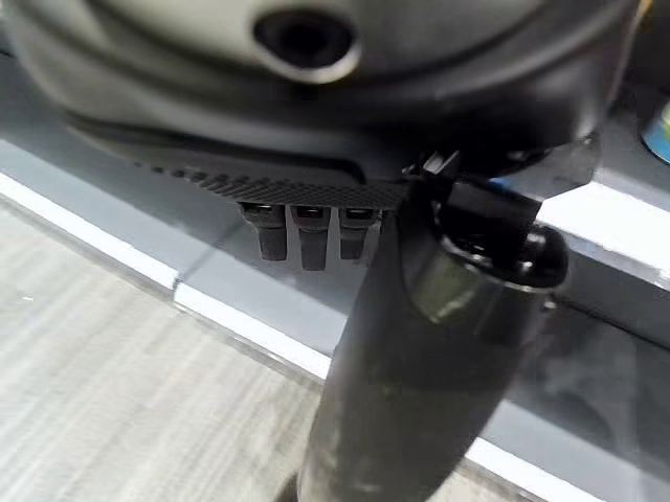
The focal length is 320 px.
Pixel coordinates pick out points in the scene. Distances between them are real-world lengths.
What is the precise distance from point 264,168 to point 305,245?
0.094 metres

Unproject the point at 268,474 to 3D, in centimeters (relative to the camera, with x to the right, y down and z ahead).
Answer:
(-14.4, 37.3, 56.0)

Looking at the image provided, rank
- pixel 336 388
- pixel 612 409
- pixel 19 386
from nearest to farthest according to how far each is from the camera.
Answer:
1. pixel 336 388
2. pixel 612 409
3. pixel 19 386

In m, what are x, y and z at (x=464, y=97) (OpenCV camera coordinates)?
(0.018, -0.026, 0.049)

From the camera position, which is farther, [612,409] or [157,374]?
[157,374]

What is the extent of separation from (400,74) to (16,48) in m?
0.057

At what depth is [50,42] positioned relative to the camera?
4.2 cm

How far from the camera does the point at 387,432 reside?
8.1 centimetres

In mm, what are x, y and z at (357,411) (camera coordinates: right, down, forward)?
(2, 39, 83)

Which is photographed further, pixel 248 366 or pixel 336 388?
pixel 248 366

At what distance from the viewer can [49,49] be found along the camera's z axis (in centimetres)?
4.3

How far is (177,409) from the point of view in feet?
1.979

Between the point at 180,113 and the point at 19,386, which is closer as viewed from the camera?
the point at 180,113

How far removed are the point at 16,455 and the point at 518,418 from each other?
2.846ft

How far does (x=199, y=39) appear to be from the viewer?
4.2 centimetres

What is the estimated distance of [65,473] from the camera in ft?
1.762

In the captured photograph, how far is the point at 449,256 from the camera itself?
61 millimetres

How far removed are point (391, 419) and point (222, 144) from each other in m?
0.072

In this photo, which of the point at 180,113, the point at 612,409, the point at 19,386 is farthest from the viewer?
the point at 19,386

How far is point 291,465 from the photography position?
22.39 inches

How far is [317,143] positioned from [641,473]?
0.682 m

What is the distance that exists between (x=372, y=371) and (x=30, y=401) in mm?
818

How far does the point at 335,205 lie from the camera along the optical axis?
8.0 cm
